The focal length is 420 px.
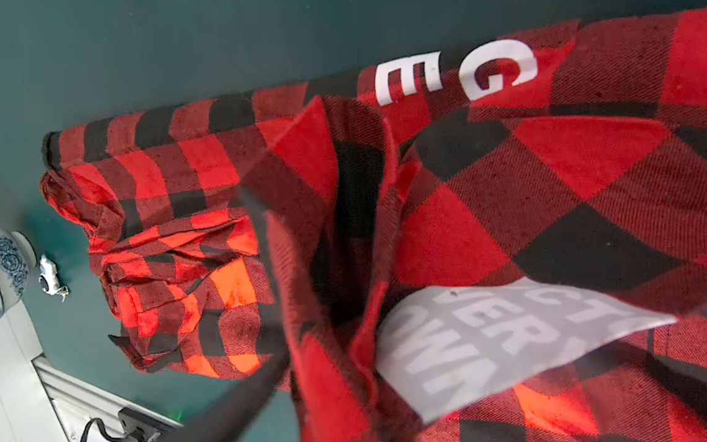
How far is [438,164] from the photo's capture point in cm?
17.8

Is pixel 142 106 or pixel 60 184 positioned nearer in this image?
pixel 142 106

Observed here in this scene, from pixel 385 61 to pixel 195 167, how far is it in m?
0.158

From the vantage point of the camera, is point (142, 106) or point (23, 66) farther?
point (23, 66)

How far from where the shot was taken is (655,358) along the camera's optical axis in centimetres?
20.8

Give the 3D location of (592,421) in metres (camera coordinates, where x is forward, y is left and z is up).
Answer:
(0.223, -0.124, -0.097)

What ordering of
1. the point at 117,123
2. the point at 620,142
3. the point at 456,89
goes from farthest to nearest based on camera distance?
the point at 117,123 > the point at 456,89 > the point at 620,142

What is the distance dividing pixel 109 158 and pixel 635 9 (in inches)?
14.08

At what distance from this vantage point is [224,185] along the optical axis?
302mm

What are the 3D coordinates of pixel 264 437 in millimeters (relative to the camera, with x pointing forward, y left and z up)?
(435, 91, -207)

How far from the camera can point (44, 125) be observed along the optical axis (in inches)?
16.54

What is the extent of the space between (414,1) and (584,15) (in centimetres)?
8.0

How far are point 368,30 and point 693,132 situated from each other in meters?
0.155

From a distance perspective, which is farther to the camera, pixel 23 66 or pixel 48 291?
pixel 48 291

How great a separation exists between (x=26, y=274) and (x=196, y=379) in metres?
0.252

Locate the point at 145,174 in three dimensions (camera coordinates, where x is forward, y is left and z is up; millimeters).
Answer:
(331, 166, 35)

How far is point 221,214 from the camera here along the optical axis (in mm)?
307

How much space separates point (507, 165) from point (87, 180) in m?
0.356

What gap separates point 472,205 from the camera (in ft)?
0.567

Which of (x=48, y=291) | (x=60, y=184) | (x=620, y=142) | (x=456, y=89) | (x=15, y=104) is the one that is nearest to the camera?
(x=620, y=142)

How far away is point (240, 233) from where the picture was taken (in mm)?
308

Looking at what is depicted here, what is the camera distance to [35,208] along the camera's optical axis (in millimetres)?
493

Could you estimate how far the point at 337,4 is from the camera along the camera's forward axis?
23.3 cm
